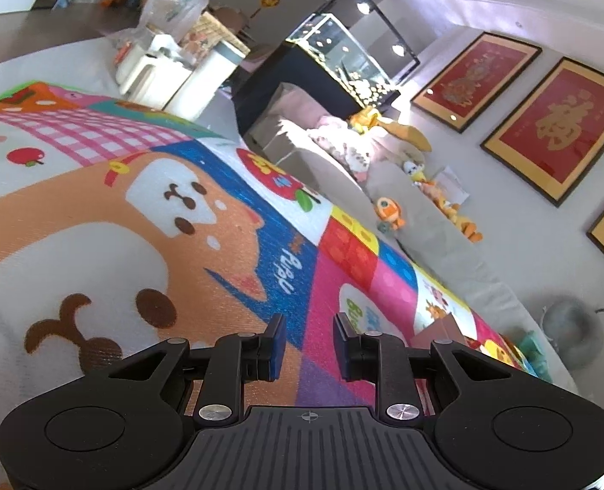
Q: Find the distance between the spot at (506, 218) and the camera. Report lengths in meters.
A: Its depth is about 1.44 m.
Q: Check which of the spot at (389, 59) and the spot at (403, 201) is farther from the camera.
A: I think the spot at (389, 59).
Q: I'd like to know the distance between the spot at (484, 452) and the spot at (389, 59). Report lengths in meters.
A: Somewhere around 3.18 m.
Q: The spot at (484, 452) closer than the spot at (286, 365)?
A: yes
